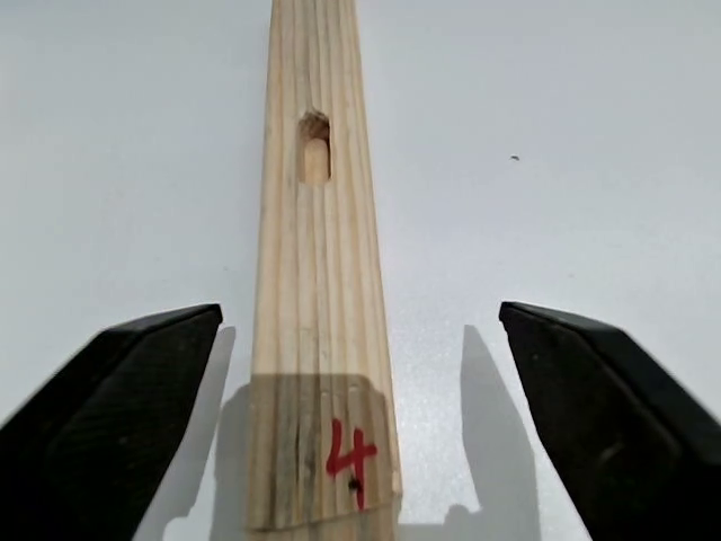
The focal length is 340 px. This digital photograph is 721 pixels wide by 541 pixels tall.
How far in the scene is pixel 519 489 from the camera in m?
0.094

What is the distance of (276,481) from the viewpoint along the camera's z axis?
0.257ft

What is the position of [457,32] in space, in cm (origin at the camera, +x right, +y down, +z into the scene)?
(4.8, -12.7, 16.8)

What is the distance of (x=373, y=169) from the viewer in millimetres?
136

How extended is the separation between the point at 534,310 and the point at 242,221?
102 millimetres

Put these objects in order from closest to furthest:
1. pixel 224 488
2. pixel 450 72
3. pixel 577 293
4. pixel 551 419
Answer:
pixel 551 419 < pixel 224 488 < pixel 577 293 < pixel 450 72

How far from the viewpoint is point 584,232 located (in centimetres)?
12.7

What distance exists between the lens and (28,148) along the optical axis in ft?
0.466

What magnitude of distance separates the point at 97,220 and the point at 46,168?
0.125 ft

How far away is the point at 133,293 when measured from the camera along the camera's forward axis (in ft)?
0.386

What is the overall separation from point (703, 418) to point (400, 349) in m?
0.071

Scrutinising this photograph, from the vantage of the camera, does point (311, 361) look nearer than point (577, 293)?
Yes

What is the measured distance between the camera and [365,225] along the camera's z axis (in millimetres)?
105

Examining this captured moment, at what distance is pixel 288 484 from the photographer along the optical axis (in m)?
0.078

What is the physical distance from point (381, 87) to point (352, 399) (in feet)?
0.451

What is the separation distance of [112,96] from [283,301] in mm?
139

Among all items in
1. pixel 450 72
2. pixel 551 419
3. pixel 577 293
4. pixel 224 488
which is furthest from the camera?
pixel 450 72

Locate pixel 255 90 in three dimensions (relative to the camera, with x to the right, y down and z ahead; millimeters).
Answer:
(-47, -89, 153)

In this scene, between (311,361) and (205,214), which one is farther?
(205,214)

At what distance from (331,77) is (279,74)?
0.020 meters

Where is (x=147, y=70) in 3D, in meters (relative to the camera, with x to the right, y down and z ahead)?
(-0.099, -0.102, 0.159)

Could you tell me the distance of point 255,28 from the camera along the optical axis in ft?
0.555

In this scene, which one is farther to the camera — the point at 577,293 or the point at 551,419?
the point at 577,293
